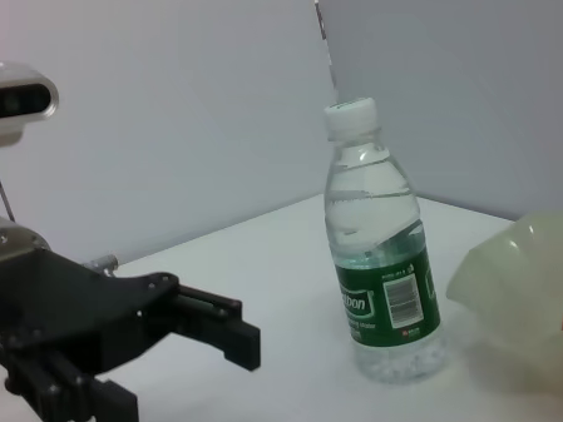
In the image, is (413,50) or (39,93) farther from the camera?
(413,50)

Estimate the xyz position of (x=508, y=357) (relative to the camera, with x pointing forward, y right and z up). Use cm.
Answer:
(47.7, 14.4, -9.3)

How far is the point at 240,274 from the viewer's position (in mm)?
743

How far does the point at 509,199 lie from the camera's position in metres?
0.71

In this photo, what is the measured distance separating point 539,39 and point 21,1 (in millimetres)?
507

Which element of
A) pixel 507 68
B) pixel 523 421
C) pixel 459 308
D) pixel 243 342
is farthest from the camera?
pixel 507 68

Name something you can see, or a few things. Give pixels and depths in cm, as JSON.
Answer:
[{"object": "bottle", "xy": [386, 273], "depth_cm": 45.2}]

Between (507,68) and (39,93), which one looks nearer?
(39,93)

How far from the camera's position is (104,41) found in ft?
2.71

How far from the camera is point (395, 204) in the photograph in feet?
1.47

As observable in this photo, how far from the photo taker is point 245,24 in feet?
2.90

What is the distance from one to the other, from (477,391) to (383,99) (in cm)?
47.0

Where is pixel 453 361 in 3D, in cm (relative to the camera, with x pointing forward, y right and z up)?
(48.8, 11.1, -9.8)

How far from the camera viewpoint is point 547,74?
615 millimetres

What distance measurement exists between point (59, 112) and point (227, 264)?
0.24 metres

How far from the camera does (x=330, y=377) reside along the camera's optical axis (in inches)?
20.00

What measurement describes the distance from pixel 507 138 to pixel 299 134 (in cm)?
31.1

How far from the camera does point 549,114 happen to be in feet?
2.06
